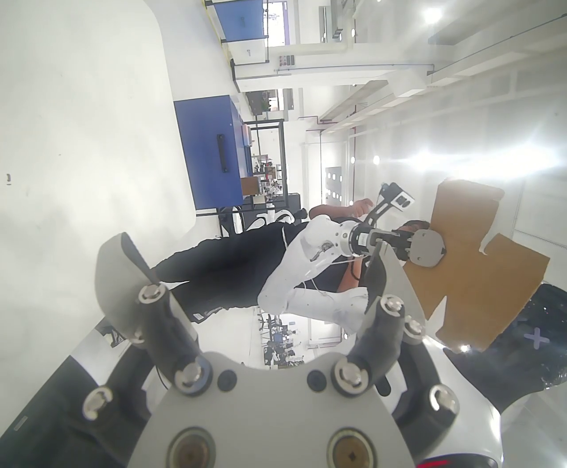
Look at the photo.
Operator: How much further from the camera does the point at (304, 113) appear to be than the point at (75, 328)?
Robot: 7.10m behind.
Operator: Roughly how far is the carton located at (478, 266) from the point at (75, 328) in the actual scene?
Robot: Roughly 0.54m.
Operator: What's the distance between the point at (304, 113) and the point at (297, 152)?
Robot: My estimate is 1.36m.
